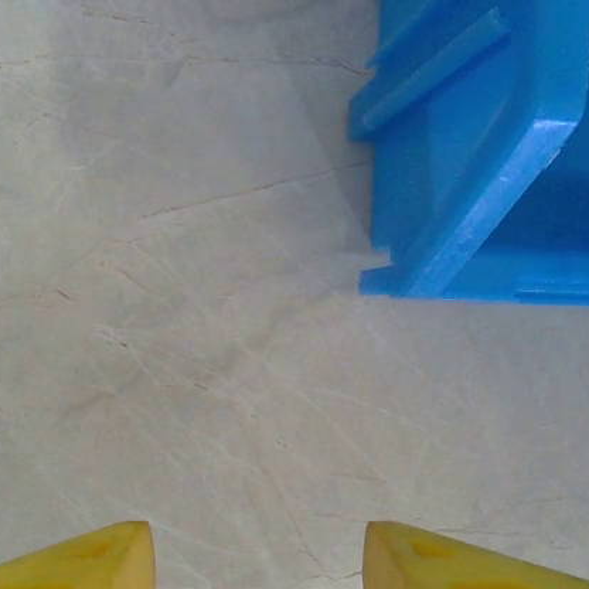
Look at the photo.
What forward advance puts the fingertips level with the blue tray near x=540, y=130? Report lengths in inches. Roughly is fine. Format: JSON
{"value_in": 2}
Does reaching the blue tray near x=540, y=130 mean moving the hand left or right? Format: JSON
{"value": "right"}
